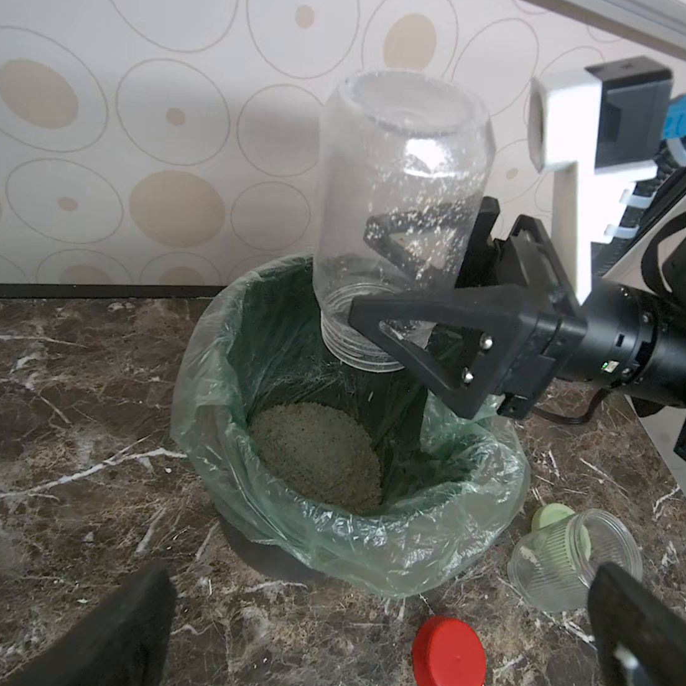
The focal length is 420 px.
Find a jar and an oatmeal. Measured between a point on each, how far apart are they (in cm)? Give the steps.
Jar: pixel (402, 171), depth ≈ 15.5 cm
Oatmeal: pixel (318, 452), depth ≈ 45.4 cm
Gap across the image ≈ 18.2 cm
Depth gap = 45.4 − 15.5 = 29.9 cm
Straight-line distance = √(gap across the image² + depth gap²) = √(18.2² + 29.9²) = 35.0 cm
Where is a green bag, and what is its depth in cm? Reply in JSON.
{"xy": [368, 559], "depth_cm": 22.8}
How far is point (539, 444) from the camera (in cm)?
63.3
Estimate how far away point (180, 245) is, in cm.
54.7
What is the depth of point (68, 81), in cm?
37.6
